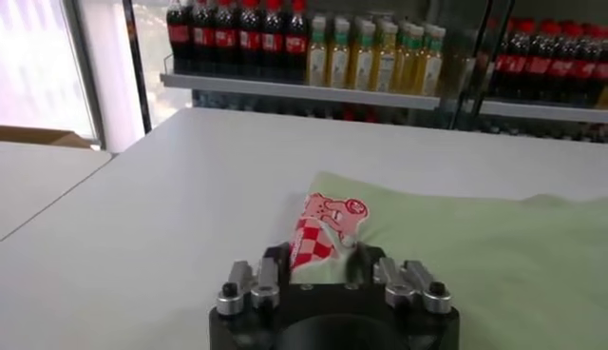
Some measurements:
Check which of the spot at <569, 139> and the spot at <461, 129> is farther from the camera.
The farther one is the spot at <569, 139>.

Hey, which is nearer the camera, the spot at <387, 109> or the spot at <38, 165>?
The spot at <38, 165> is closer to the camera.

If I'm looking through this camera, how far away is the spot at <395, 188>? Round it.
Somewhere near 34 cm.

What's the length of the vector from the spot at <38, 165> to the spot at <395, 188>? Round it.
Roughly 37 cm.

